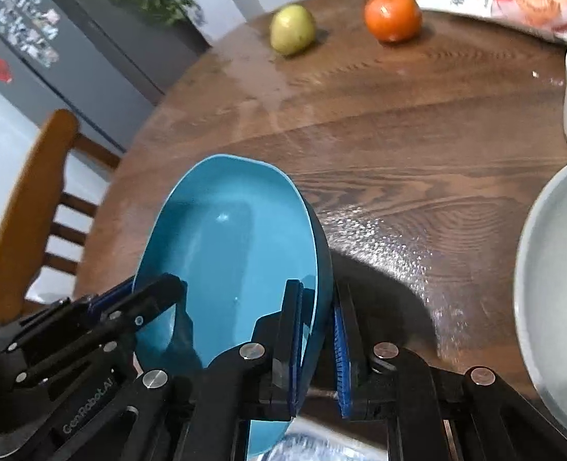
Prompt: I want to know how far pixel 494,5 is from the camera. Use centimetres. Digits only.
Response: 20.0

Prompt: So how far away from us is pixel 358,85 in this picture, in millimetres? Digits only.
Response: 278

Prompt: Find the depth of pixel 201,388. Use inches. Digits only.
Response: 2.6

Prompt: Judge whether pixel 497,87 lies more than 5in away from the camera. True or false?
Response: true

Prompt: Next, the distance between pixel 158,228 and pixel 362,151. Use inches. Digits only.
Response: 6.4

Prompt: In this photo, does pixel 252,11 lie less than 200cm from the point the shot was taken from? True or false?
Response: true

